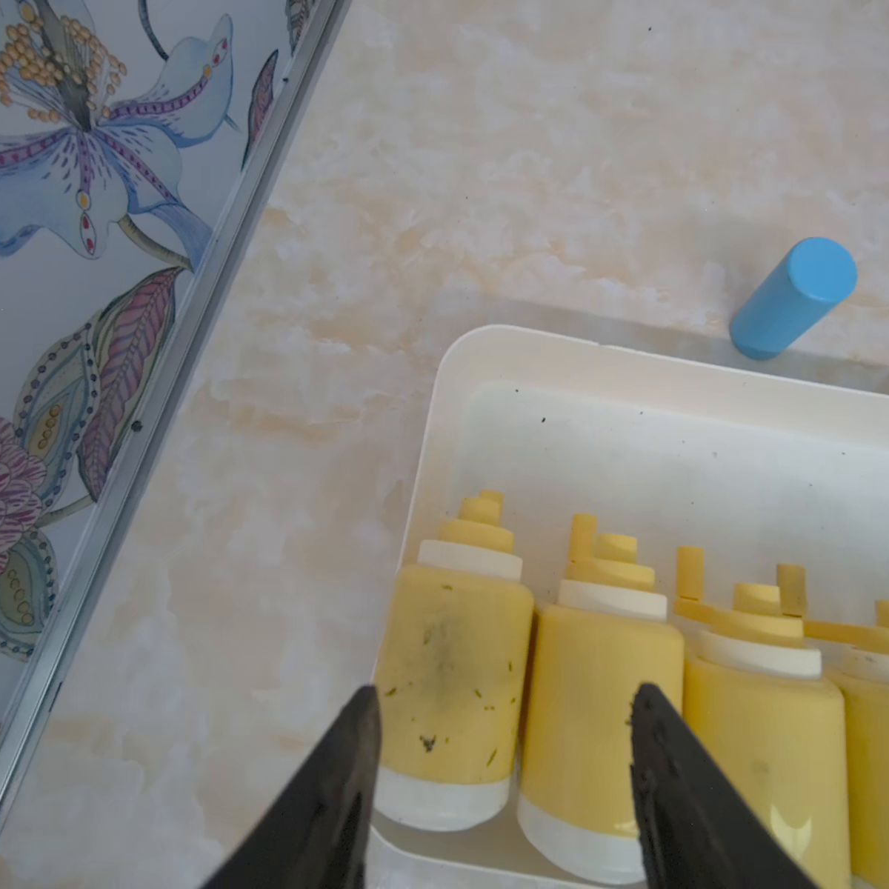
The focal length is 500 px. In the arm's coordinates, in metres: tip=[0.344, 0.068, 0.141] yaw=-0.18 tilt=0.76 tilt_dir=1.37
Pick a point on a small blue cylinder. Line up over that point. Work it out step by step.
Small blue cylinder: at (810, 282)
Where the gripper would land: (507, 675)
Offset right in the image ≈ 0.128 m
Offset up in the image ≈ 0.136 m
Image right, in the arm's axes = (cos(yaw), sin(yaw)) = (cos(-0.18), sin(-0.18)) = (0.984, -0.179)
Image up, in the arm's axes = (-sin(yaw), cos(yaw)) = (0.179, 0.984)
Move = offset right × image right + offset up × image up = 0.128 × (0.984, -0.179) + 0.136 × (0.179, 0.984) = (0.150, 0.111) m
Goal = tip + move = (0.344, 0.068) + (0.150, 0.111) = (0.494, 0.179) m
Distance to move = √(0.150² + 0.111²) = 0.187 m
Lined up before the move (within 0.02 m)? 0.187 ≥ 0.02, so no
